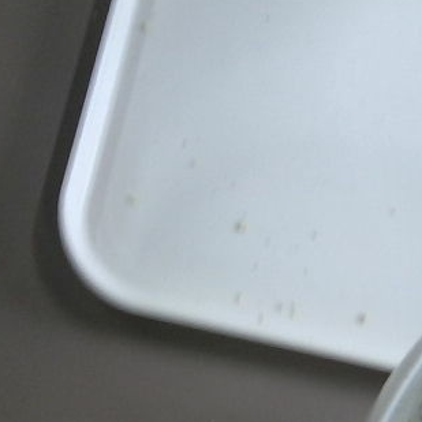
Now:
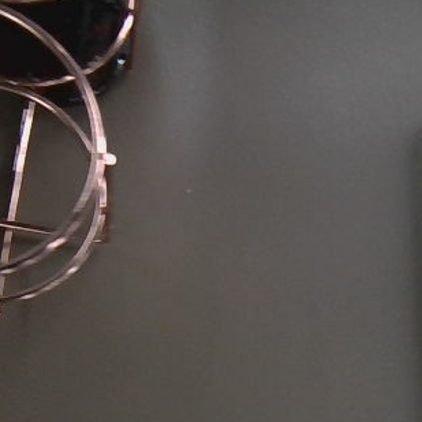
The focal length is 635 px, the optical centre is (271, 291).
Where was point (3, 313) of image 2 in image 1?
out of view
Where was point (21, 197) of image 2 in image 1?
out of view
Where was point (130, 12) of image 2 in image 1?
out of view
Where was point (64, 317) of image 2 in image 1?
out of view
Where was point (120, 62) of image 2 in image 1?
out of view
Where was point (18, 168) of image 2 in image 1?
out of view
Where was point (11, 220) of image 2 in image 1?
out of view
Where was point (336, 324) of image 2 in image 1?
out of view
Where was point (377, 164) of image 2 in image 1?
out of view
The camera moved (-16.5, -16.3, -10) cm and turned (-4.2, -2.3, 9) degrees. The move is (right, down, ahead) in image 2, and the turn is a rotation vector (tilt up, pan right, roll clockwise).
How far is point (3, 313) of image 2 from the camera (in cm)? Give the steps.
Match in image 1: out of view, so can't triangulate
Depth ≈ 28.7 cm
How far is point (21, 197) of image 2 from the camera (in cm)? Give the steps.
Match in image 1: out of view, so can't triangulate
Depth ≈ 29.5 cm
